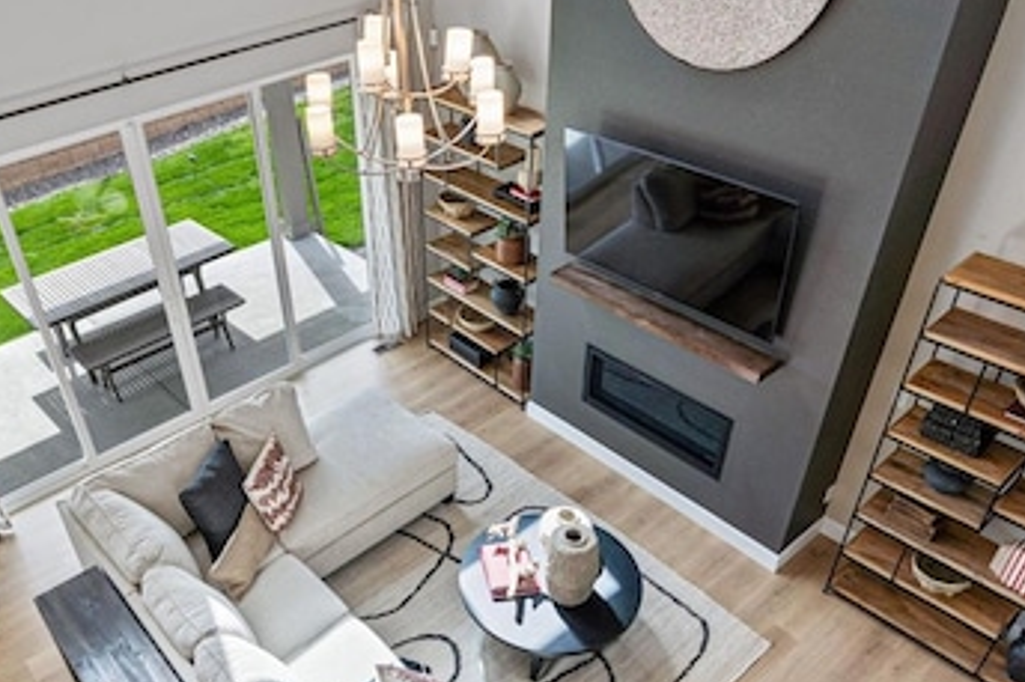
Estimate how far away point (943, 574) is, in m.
4.238
